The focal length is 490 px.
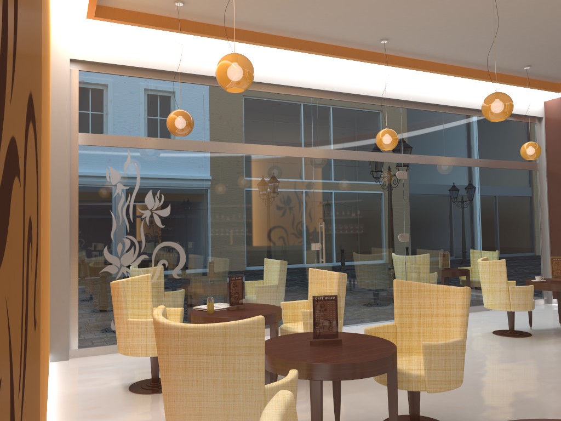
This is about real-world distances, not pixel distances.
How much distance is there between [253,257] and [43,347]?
4418mm

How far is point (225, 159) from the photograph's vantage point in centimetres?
655

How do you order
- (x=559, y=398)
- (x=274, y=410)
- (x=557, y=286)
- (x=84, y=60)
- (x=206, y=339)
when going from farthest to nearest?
1. (x=557, y=286)
2. (x=84, y=60)
3. (x=559, y=398)
4. (x=206, y=339)
5. (x=274, y=410)

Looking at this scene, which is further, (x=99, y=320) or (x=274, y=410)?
(x=99, y=320)

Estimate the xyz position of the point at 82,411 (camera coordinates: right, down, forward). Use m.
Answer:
(-1.59, 1.62, 3.91)

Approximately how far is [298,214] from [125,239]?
7.90 feet

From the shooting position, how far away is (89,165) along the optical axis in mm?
5825

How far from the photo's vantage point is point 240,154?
262 inches

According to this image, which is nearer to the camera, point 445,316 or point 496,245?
point 445,316

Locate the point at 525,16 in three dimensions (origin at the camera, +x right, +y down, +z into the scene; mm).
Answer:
(3000, -2376, 5945)

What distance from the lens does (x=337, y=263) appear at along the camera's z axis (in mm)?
7201

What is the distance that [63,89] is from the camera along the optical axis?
566 cm

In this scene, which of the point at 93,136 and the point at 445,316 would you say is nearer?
the point at 445,316

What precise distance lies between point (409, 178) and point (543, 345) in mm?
3128

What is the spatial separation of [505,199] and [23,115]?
9.11 m

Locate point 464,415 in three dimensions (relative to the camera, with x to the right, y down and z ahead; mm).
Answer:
(1387, 1548, 3667)

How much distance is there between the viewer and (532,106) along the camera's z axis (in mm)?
9046

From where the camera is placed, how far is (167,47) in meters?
6.21

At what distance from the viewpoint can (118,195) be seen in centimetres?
595

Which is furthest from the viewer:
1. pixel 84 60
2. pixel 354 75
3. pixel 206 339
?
pixel 354 75

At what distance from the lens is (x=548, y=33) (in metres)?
6.47

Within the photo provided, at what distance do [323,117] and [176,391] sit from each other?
18.1ft

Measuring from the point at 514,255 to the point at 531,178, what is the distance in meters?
1.51
